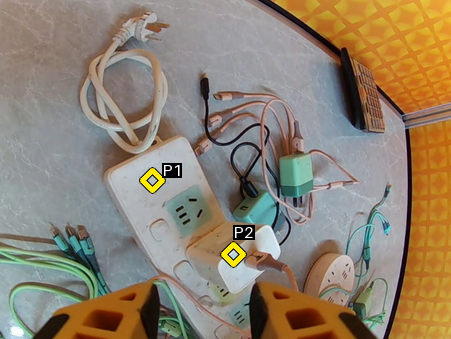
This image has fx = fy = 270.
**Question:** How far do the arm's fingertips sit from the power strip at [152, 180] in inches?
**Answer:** approx. 5 inches

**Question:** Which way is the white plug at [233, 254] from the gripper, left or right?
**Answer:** right

